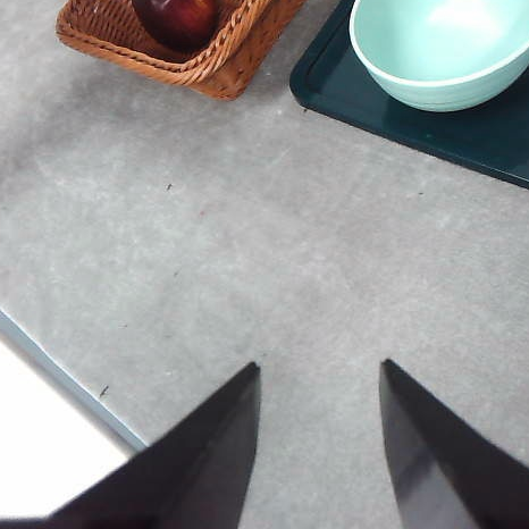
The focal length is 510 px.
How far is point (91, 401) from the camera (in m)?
0.352
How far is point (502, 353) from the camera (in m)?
0.277
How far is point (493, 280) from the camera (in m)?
0.294
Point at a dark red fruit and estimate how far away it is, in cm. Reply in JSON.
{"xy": [178, 9], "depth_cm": 40.8}
